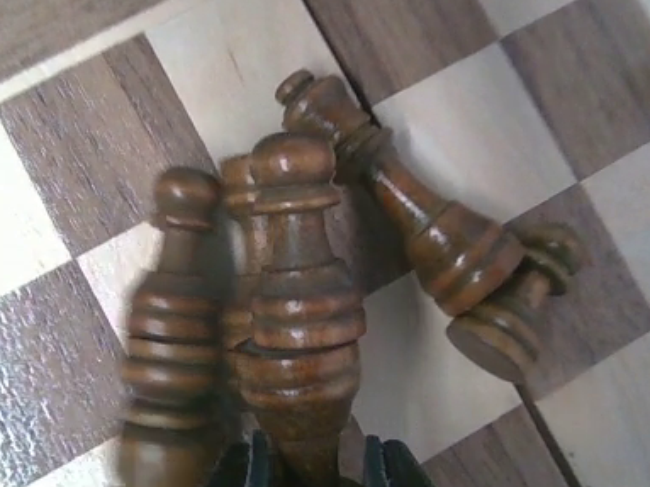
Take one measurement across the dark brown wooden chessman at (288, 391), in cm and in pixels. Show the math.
Actual size ≈ 1.5 cm
Opposite edges: (241, 391), (357, 391)
Size in pixels = 357 - 241 = 116 px
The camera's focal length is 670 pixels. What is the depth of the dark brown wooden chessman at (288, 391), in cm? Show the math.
Distance = focal length * actual size / size in pixels = 670 * 1.5 / 116 = 8.7 cm
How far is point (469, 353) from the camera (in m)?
0.12
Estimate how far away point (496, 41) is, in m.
0.12
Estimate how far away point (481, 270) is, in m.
0.10
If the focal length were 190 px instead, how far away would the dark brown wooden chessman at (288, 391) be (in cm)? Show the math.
Distance = focal length * actual size / size in pixels = 190 * 1.5 / 116 = 2.5 cm
